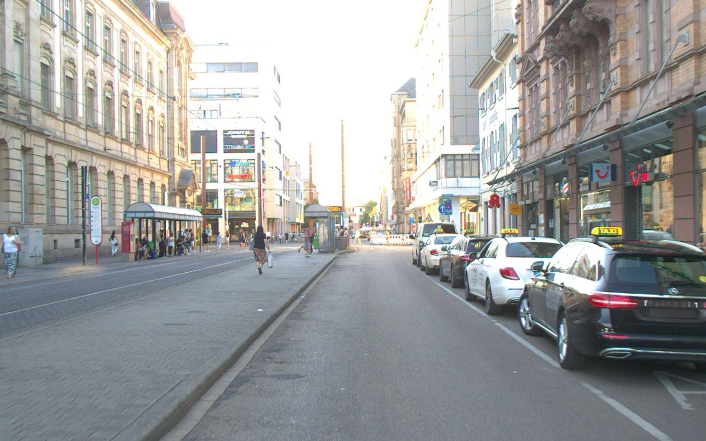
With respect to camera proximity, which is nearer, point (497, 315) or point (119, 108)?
point (497, 315)

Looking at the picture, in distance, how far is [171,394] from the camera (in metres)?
6.64

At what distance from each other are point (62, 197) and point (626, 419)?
4079 cm

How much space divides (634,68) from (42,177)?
29598 millimetres

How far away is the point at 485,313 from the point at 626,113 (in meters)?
9.12

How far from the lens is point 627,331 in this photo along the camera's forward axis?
25.3 ft

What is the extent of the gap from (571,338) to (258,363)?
371 centimetres

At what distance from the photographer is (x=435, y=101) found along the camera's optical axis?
7420cm

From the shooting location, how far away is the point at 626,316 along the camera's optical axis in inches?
305

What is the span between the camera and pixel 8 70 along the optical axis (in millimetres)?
34934

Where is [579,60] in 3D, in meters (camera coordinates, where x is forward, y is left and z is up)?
(25.13, -7.60, 5.12)

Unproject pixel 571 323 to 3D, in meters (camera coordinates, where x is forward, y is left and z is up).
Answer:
(8.82, -2.57, -1.16)

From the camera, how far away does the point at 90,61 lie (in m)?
47.6

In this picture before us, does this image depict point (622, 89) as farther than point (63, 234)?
No

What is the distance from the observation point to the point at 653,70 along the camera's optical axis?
18860 mm

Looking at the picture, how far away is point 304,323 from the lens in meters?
12.9

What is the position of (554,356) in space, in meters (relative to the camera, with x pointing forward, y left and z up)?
(9.58, -2.58, -1.66)

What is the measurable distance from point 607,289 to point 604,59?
636 inches

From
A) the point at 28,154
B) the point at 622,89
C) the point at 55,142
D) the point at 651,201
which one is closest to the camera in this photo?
the point at 651,201

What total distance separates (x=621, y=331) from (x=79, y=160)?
42247 millimetres

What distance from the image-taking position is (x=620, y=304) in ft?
25.6

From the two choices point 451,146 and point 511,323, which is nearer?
point 511,323

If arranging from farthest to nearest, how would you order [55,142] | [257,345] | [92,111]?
[92,111], [55,142], [257,345]
